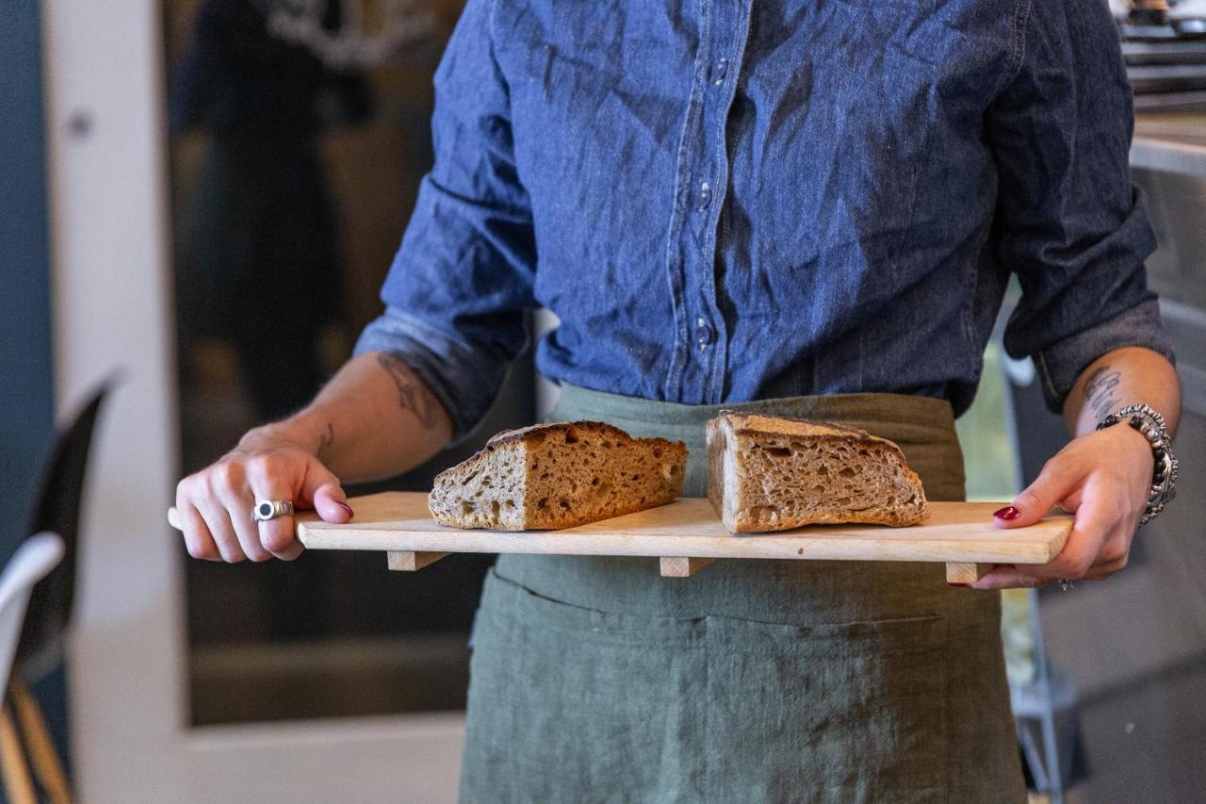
the light wood cutting board @ (x=696, y=540) depth from viewpoint: 107.4 cm
longest side of the light wood cutting board @ (x=696, y=540): 43.6 cm
larger camera distance the shirt cuff @ (x=439, y=366) or the crusty bread loaf @ (x=558, y=477): The shirt cuff
the green linen apron @ (x=741, y=657) camera range: 121.7 cm
